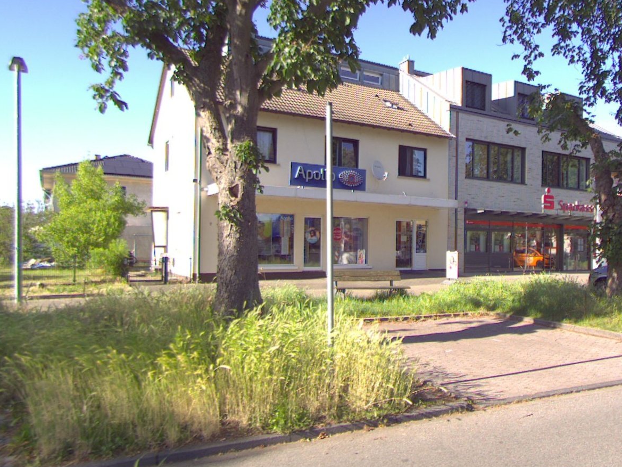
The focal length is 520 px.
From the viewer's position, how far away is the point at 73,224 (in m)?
26.8

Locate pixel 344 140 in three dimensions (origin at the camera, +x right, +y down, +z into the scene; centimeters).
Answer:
(145, -373, 2187)

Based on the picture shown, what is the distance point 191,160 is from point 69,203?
37.1 ft

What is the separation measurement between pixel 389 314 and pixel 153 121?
1865cm

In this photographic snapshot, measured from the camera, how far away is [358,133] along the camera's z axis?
70.9 ft

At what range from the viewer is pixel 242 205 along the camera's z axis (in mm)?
7206

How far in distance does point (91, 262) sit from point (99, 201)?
704 cm

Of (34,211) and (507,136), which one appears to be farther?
(34,211)

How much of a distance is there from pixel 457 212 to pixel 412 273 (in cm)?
507

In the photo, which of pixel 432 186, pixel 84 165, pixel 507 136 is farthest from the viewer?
pixel 84 165

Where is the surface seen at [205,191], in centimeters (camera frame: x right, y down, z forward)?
(-362, -141, 1898)

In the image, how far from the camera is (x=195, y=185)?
1883 centimetres

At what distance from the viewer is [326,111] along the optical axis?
5.33 meters

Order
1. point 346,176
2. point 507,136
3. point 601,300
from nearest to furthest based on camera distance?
1. point 601,300
2. point 346,176
3. point 507,136

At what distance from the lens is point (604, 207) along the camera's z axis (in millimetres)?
10367

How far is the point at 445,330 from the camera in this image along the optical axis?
877 centimetres

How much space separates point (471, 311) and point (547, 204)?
18.3 metres

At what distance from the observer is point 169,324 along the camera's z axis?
609 cm

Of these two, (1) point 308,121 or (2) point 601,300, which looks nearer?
(2) point 601,300

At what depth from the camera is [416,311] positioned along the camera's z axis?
10.8 m

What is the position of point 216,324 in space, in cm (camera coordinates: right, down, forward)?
(-115, 109, 669)

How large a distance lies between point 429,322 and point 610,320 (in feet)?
10.7

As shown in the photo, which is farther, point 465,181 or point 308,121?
point 465,181
